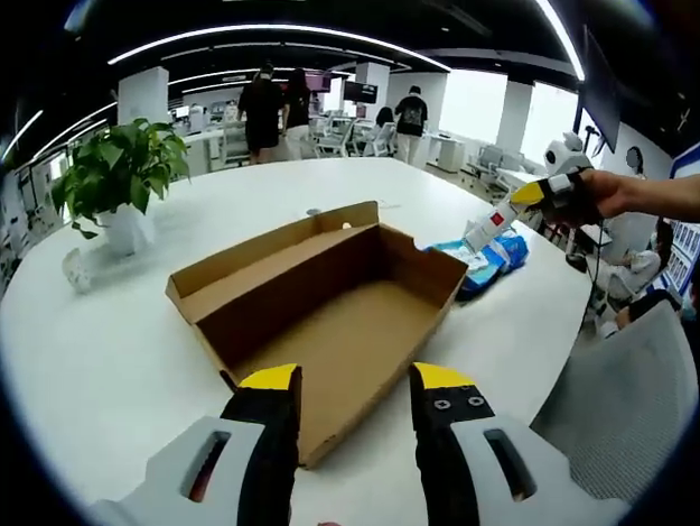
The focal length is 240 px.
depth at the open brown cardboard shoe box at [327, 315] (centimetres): 32
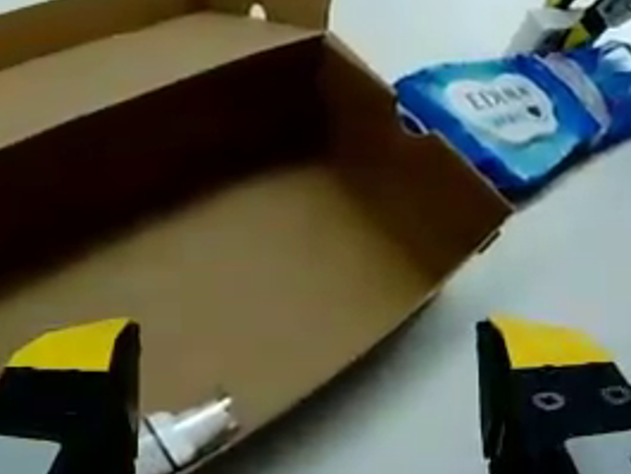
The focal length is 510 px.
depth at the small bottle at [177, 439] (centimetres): 21
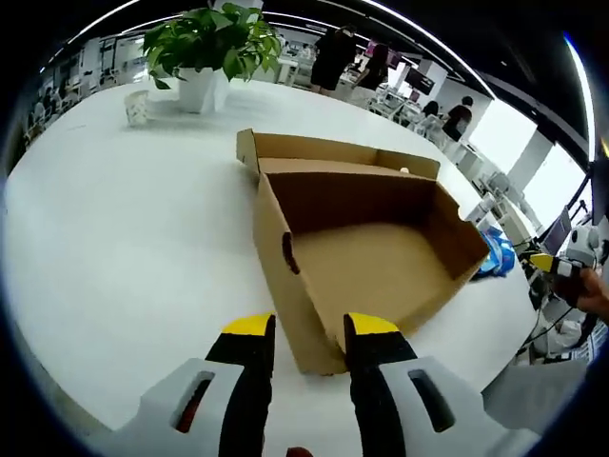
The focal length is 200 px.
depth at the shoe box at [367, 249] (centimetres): 25
